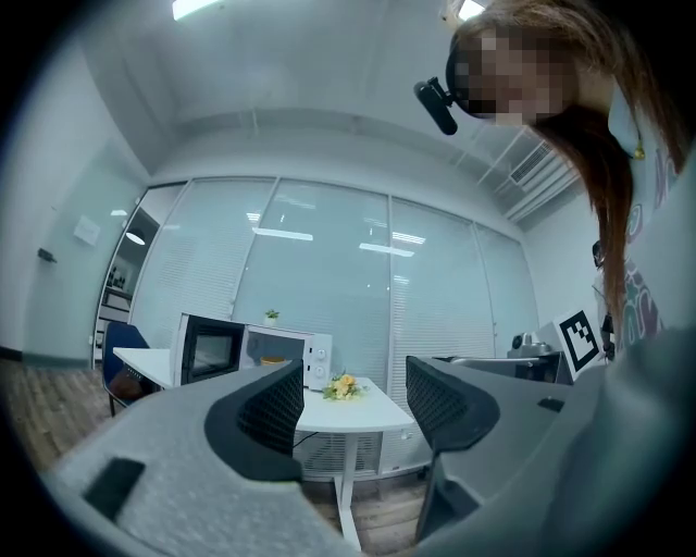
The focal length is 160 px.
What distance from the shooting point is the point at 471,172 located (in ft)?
6.261

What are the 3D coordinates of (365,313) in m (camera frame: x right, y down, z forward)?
(0.097, 0.240, 1.075)

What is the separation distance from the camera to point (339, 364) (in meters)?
0.947

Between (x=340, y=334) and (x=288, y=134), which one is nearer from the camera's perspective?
(x=340, y=334)

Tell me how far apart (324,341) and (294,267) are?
0.620m

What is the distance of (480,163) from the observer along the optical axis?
1.730 metres

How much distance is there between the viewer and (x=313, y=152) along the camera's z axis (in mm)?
1523

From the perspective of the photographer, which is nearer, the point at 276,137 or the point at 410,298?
the point at 410,298

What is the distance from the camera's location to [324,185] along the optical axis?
1393 millimetres

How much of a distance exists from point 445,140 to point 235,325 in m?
2.687

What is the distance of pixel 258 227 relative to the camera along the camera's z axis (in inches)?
45.29

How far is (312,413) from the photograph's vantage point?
1.355 ft

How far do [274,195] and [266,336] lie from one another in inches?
45.58

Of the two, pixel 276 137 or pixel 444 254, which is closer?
pixel 444 254

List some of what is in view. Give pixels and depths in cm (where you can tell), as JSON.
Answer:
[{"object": "small yellowish container", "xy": [270, 360]}, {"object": "white table", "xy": [364, 412], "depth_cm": 45.0}]

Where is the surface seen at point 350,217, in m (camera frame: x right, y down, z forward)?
(-0.006, -0.504, 1.312)

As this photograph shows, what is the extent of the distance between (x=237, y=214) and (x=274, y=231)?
40.0 centimetres

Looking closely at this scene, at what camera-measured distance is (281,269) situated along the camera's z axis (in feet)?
3.543
